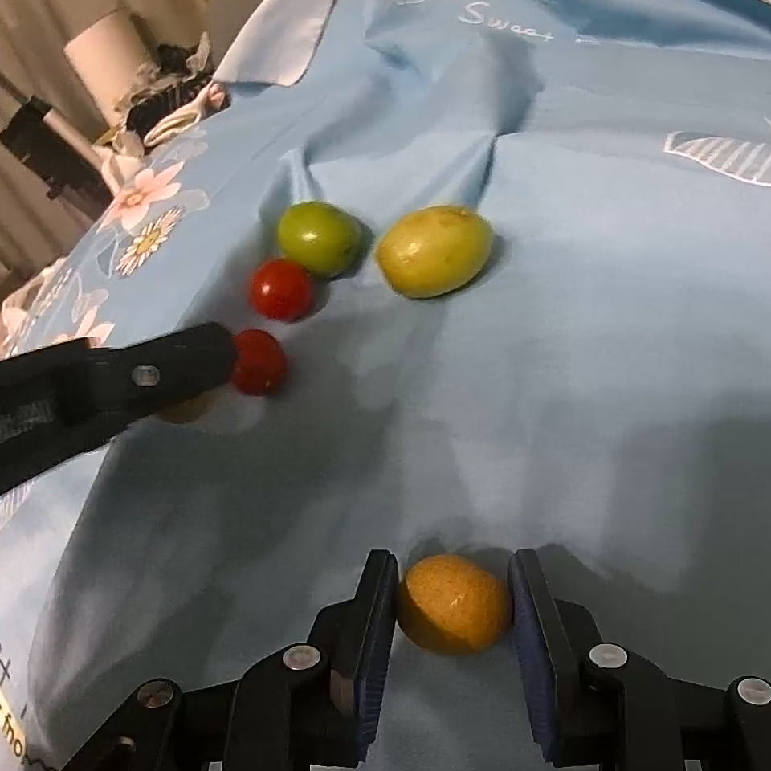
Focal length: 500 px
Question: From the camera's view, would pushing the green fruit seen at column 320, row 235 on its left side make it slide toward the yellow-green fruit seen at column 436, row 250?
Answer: yes

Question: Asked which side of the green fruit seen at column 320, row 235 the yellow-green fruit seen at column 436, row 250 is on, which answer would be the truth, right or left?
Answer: right

